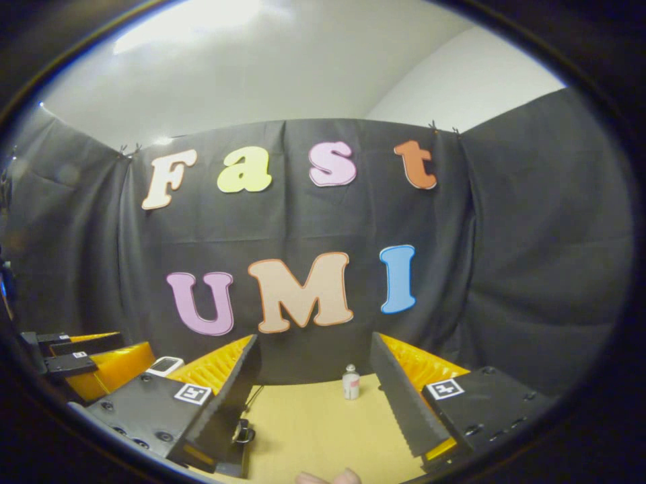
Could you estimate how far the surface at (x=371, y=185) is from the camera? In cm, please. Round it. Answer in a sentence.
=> It's roughly 87 cm from the lens.
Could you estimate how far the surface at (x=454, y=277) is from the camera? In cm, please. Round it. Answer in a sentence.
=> It's roughly 87 cm from the lens.
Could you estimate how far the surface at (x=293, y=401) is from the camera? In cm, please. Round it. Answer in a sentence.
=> It's roughly 61 cm from the lens.
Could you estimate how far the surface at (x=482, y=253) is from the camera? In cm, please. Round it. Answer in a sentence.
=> It's roughly 82 cm from the lens.
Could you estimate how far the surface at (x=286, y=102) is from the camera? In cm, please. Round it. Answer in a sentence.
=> It's roughly 201 cm from the lens.
